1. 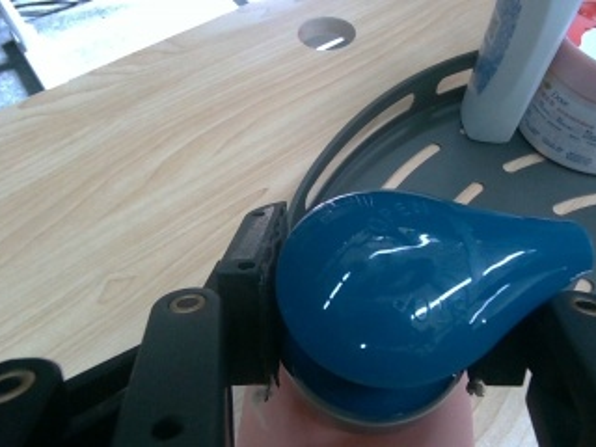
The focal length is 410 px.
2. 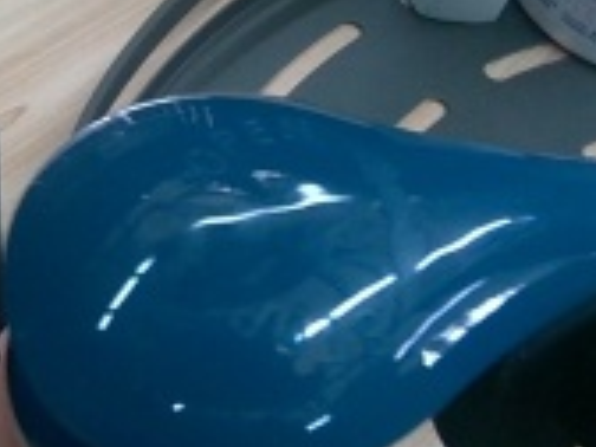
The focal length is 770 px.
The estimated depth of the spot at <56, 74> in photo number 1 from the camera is 130 cm.
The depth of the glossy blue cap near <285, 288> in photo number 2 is 7 cm.
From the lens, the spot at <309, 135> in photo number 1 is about 28 cm away.
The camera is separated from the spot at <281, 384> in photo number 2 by 7 cm.
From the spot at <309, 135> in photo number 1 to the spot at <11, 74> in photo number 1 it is 146 cm.
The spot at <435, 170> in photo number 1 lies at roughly 26 cm from the camera.
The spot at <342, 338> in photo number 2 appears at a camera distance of 7 cm.
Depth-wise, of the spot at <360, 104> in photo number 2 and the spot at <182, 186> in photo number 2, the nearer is the spot at <182, 186> in photo number 2.
